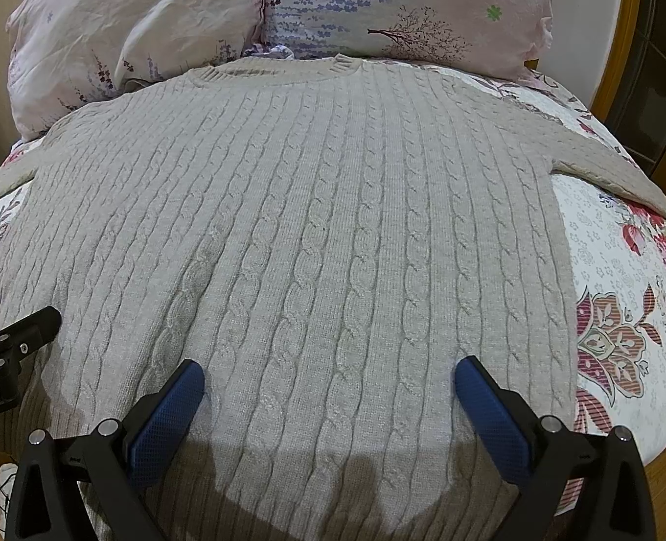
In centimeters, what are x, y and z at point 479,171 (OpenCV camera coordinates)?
(9.5, -6.5, 17.2)

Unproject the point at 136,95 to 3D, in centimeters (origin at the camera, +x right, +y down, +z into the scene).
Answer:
(-25.7, -23.1, 28.2)

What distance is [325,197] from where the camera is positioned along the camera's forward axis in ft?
0.53

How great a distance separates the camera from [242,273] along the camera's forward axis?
0.14m

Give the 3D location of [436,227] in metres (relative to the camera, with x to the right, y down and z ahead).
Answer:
(0.053, -0.022, 0.147)

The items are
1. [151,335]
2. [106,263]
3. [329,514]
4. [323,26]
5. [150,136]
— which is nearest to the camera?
[329,514]

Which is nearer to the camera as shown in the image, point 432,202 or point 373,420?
point 373,420

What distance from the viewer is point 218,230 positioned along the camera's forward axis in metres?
0.15

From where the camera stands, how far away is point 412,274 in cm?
13.2

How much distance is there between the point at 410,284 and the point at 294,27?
1.265 feet

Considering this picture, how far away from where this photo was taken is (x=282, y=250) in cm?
14.2

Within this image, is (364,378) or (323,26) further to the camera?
(323,26)

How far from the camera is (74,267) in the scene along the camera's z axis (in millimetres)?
133

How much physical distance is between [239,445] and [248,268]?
0.08 meters

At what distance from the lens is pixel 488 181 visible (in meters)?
0.17

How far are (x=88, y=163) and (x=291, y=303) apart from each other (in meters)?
0.25

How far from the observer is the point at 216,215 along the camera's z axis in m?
0.15

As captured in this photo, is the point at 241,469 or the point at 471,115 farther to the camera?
the point at 471,115

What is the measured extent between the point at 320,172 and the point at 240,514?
177mm

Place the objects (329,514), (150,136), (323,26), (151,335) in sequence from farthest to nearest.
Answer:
(323,26) > (150,136) > (151,335) > (329,514)

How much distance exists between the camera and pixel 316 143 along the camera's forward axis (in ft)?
0.63

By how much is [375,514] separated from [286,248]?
12.2 centimetres

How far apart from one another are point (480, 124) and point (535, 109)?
19.1cm
